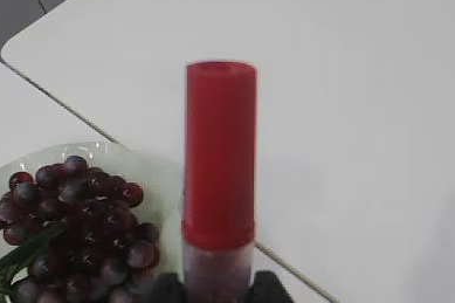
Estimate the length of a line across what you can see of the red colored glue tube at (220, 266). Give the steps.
Real size ≈ 1.2 cm
Edge pixels: (184, 266), (251, 267)
Apparent size = √((251 - 184)² + (267 - 266)²) = 67 px
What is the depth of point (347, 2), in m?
0.596
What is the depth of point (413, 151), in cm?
45.0
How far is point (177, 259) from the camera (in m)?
0.394
